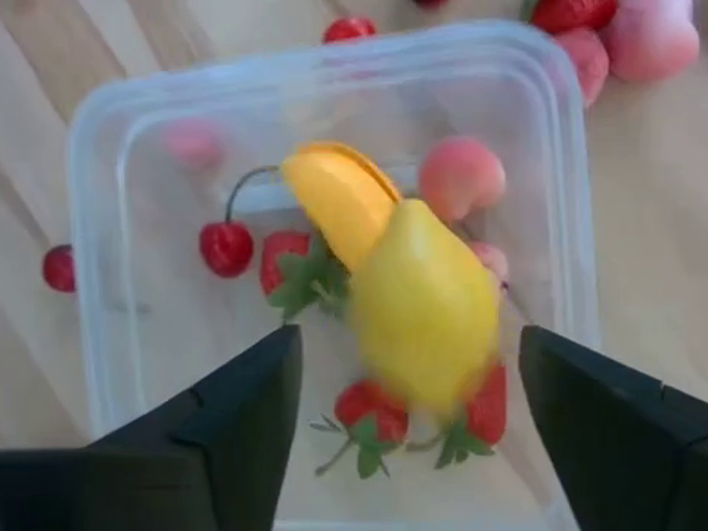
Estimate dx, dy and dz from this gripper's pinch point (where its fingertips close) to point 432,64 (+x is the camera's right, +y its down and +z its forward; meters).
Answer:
(0.008, -0.081, 0.039)

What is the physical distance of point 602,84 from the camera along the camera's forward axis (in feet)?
0.626

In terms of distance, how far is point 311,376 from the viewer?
0.226 meters

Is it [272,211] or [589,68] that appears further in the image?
[272,211]

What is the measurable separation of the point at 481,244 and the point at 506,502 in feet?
0.381

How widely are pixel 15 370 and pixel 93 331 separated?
140mm

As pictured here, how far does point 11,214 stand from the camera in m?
0.260

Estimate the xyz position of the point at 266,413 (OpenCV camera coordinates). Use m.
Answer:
(-0.014, 0.024, 0.078)

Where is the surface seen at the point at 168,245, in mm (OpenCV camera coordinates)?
(-90, -10, 240)

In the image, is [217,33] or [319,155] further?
[217,33]

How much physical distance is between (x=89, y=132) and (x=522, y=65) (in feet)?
0.472

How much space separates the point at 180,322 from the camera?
240mm

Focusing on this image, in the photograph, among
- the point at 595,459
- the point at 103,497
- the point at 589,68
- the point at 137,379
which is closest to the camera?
the point at 103,497

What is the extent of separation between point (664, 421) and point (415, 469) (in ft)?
0.565

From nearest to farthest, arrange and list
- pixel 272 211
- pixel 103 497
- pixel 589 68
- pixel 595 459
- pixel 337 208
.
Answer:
pixel 103 497 → pixel 595 459 → pixel 337 208 → pixel 589 68 → pixel 272 211

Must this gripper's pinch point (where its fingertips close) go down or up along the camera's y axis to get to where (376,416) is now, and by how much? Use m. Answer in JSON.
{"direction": "down", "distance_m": 0.044}

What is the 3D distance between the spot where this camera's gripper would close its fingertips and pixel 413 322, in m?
0.019

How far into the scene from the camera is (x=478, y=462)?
0.211 meters

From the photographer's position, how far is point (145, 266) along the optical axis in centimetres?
24.3

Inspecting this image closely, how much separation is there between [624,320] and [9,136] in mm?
312

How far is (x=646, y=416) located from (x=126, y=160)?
18.0cm

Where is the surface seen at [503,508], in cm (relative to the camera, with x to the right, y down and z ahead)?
(6.7, 10.8, 21.0)

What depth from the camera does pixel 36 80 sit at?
0.253m

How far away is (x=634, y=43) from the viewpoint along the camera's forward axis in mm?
167

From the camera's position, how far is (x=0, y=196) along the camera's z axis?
0.857 feet

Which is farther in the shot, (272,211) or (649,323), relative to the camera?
(272,211)

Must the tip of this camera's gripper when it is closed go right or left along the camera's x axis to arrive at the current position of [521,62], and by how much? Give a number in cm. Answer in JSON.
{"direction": "right", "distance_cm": 3.4}
